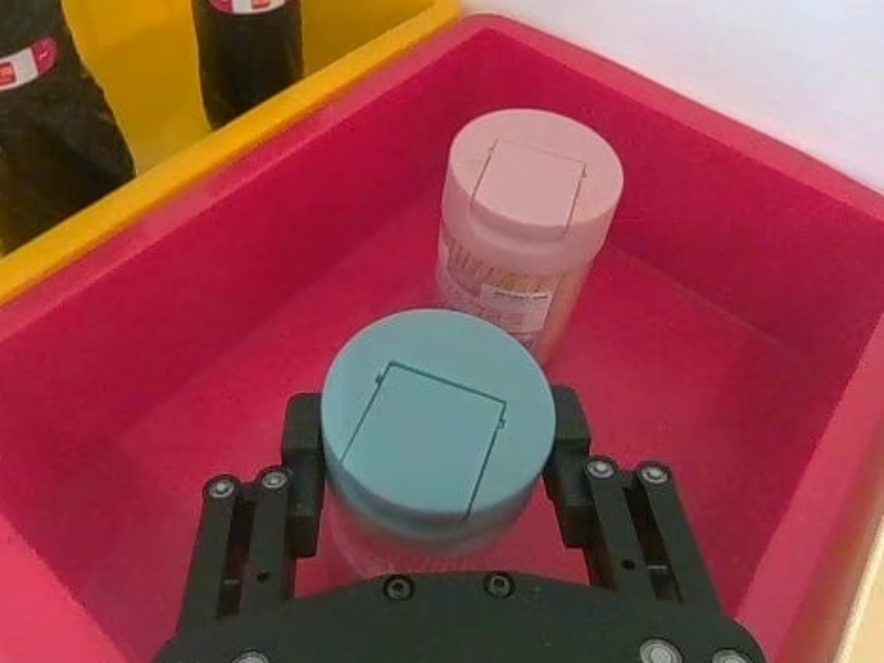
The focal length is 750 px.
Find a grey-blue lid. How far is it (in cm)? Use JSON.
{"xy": [437, 412], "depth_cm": 15.1}
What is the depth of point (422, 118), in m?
0.276
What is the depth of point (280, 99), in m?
0.242
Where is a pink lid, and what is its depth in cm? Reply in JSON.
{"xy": [531, 204], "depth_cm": 20.0}
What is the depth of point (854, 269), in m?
0.234
